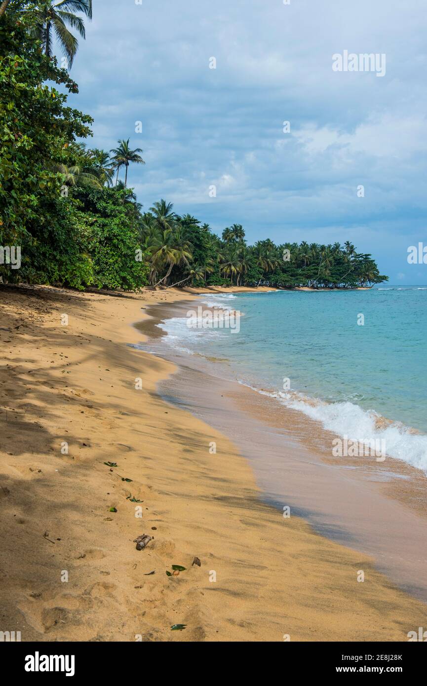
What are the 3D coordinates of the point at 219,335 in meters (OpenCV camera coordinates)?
(0.34, -0.41, 25.62)

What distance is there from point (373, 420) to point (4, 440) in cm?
780

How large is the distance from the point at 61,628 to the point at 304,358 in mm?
17243

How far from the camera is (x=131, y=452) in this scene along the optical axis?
575 centimetres

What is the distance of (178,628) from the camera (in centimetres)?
276

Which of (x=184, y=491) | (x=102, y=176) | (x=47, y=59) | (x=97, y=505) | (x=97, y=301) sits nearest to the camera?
(x=97, y=505)

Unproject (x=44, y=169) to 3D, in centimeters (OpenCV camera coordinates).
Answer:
(-744, -767, 1981)

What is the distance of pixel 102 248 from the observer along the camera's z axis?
117ft

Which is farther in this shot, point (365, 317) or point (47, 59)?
point (365, 317)

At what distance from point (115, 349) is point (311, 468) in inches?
345

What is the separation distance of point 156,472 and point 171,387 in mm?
5840

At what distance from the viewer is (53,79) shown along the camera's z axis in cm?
1831

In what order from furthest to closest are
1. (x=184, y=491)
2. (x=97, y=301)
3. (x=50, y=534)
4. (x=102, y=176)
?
1. (x=102, y=176)
2. (x=97, y=301)
3. (x=184, y=491)
4. (x=50, y=534)

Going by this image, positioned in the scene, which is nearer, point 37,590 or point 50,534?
point 37,590

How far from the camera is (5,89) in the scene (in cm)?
1159

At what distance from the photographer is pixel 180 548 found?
3732 millimetres

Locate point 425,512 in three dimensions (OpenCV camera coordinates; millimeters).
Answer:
(2641, 2109, 5594)

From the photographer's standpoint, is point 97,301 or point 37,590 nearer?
point 37,590

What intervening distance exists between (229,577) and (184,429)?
4.27 metres

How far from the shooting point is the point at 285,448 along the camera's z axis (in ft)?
25.1

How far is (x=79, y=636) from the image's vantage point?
259 centimetres

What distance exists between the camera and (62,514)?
12.5 ft

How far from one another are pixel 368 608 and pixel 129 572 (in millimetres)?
1796
